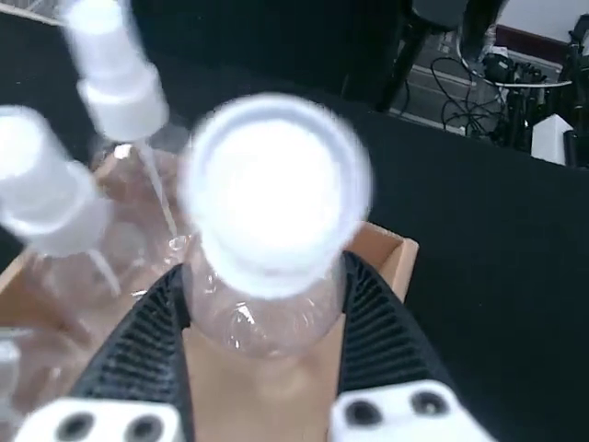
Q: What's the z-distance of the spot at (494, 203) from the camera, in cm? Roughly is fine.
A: 26 cm.
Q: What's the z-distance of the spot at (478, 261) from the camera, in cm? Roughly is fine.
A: 24 cm.
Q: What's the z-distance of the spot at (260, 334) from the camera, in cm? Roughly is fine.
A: 10 cm.
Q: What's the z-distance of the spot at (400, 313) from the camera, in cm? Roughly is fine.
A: 10 cm.
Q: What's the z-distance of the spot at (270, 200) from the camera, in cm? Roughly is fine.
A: 8 cm.
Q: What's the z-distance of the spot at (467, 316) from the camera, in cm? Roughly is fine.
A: 22 cm.
